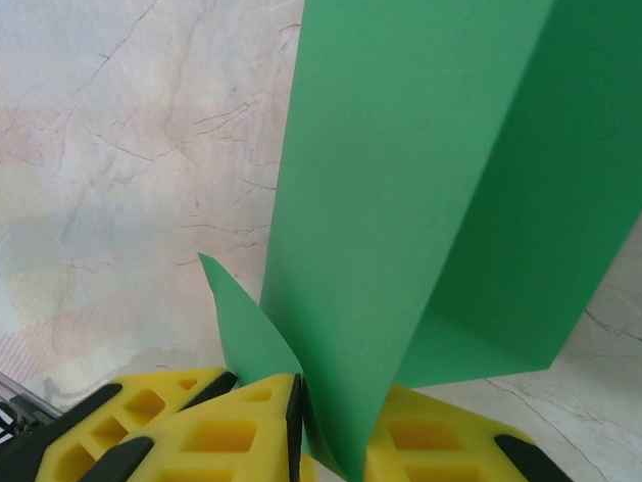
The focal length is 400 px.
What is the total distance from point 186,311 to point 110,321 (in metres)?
0.09

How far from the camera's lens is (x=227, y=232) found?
0.16 meters

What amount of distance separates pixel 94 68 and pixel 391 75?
0.601 ft

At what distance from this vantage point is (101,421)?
12.3 cm

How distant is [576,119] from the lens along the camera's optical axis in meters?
0.08

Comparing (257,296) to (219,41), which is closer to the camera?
(219,41)

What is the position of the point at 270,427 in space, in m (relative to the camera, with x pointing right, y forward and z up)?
(-0.008, 0.065, -0.030)

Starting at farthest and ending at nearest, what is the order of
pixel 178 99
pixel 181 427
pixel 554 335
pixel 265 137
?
1. pixel 178 99
2. pixel 265 137
3. pixel 554 335
4. pixel 181 427

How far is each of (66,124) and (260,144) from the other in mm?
147

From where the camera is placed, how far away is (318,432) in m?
0.09

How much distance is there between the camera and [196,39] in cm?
14.5

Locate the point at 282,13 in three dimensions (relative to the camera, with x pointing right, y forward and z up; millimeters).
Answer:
(-12, 121, 69)

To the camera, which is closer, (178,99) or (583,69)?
(583,69)

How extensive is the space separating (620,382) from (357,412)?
0.230 feet

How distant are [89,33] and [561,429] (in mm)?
238

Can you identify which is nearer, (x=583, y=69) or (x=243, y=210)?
(x=583, y=69)

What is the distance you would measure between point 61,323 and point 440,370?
0.31 meters

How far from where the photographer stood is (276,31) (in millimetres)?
124

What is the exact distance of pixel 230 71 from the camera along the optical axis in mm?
140

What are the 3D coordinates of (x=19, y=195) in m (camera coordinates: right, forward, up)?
(-0.223, 0.290, 0.034)

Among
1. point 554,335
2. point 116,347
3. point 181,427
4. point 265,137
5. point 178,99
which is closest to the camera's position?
point 181,427

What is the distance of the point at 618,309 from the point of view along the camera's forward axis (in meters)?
0.09

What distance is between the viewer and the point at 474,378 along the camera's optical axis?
0.11 m
